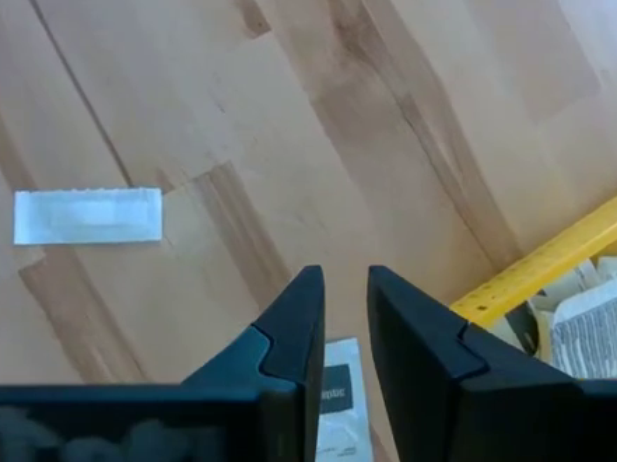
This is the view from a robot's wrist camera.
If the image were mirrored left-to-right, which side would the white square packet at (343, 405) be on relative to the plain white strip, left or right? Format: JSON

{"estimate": "left"}

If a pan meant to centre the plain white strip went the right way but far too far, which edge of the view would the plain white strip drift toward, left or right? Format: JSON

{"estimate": "right"}

